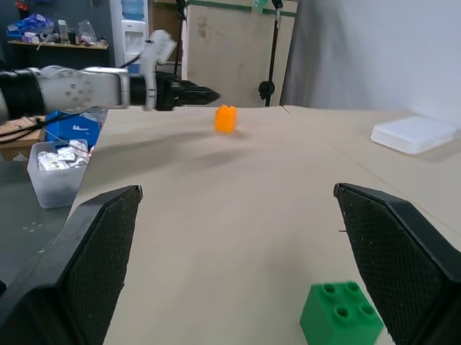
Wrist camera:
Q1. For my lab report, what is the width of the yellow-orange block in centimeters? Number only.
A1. 4.0

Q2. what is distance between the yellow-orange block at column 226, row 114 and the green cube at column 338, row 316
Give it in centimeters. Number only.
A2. 41.4

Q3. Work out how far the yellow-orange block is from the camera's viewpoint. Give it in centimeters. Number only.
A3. 52.4

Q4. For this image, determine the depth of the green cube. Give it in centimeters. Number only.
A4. 15.9

